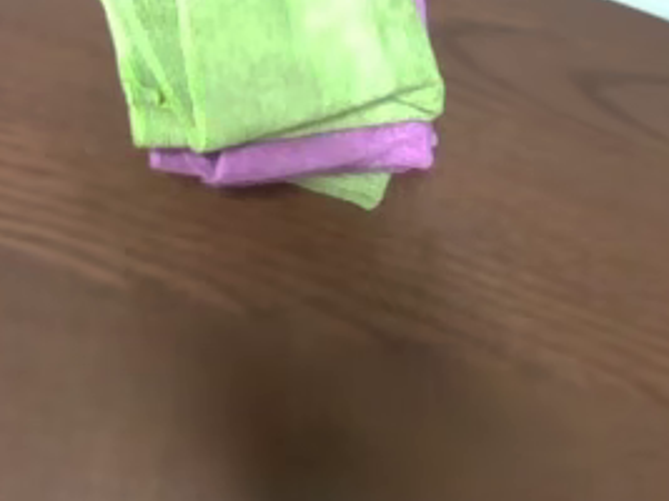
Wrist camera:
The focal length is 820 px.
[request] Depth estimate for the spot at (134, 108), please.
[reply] 41.0 cm
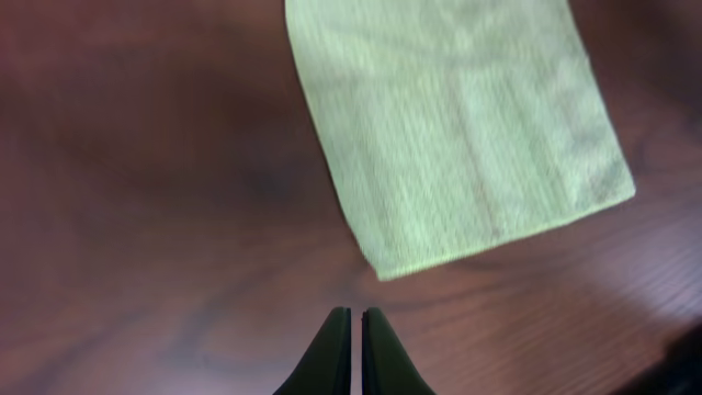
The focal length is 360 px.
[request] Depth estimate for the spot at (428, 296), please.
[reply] 27.5 cm
